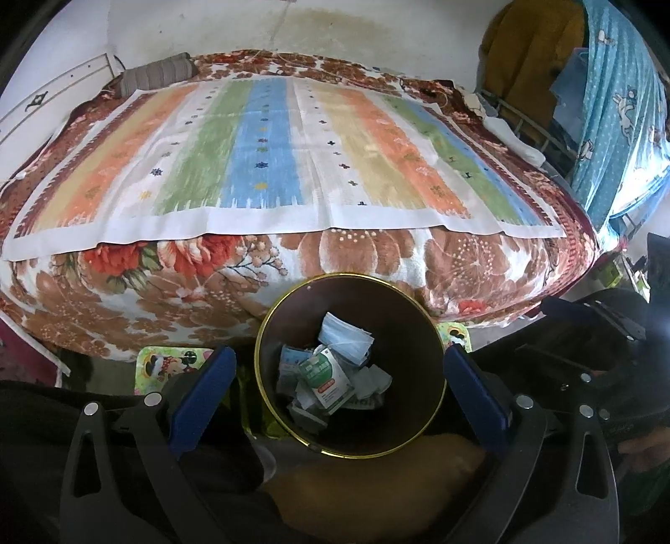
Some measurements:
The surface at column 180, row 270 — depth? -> 0.284 meters
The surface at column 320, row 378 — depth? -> 0.397 meters
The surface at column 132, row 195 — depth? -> 0.287 meters
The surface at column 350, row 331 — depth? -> 0.412 meters
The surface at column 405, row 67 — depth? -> 1.013 meters
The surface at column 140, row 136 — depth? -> 0.398 meters
